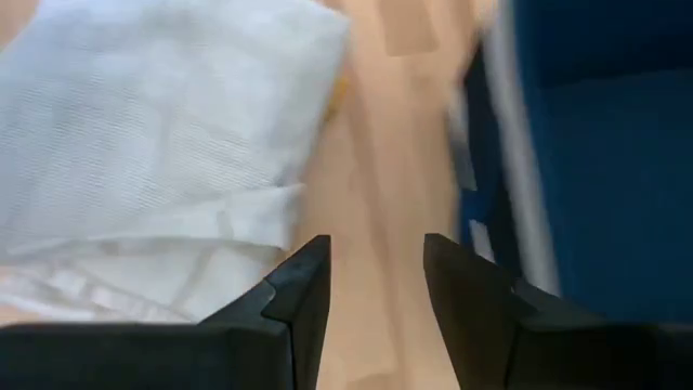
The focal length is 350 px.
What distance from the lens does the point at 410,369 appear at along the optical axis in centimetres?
26.5

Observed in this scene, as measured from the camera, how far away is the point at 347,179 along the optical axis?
0.271 m

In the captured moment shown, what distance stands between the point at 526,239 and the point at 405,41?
19.2cm

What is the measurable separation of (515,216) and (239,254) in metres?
0.171

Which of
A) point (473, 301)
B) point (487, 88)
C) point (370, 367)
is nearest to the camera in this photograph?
point (473, 301)

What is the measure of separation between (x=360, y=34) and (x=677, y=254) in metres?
0.305

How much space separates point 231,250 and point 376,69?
0.582ft

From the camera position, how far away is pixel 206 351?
3.4 centimetres

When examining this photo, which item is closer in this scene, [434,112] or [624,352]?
[624,352]

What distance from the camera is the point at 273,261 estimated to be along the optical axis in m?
0.247

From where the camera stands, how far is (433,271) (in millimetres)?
97

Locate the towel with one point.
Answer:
(162,119)

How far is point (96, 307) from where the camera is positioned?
22.5cm

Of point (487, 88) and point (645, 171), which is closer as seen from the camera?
point (487, 88)

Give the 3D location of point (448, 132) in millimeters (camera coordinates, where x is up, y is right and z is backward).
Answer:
(50, 86, -287)

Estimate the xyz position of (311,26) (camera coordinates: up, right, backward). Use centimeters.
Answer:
(11.7, -2.3, -24.5)

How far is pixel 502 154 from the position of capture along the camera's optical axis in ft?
0.606

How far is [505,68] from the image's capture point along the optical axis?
0.171 metres
